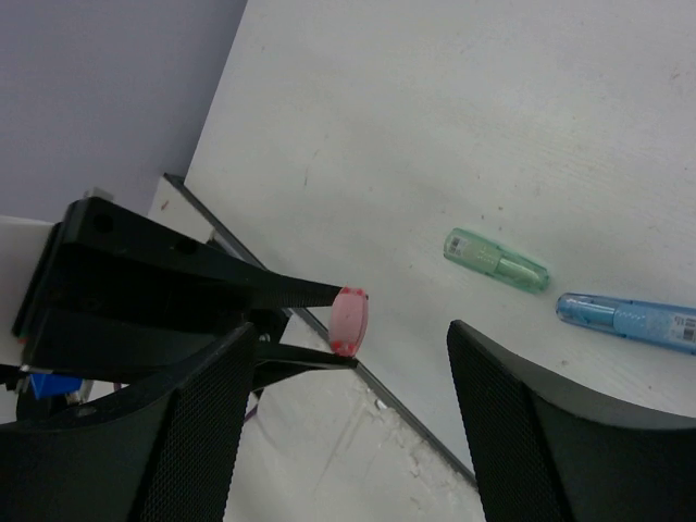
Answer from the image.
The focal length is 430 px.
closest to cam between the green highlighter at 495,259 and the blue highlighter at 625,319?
Pretty sure it's the blue highlighter.
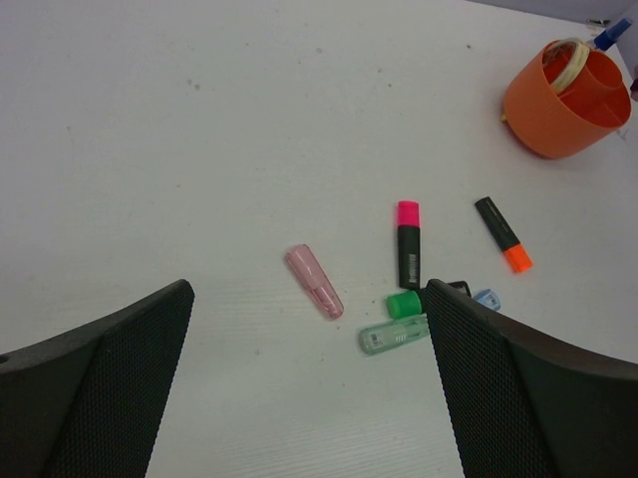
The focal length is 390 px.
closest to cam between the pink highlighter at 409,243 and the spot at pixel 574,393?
Pretty sure it's the spot at pixel 574,393.
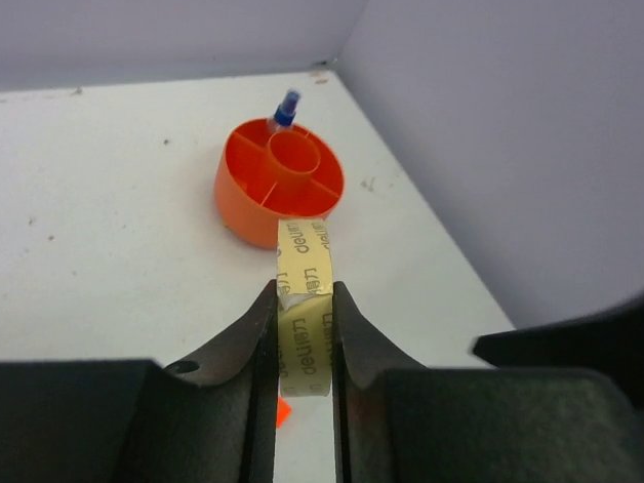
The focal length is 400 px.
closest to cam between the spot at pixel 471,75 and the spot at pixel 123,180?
Pretty sure it's the spot at pixel 123,180.
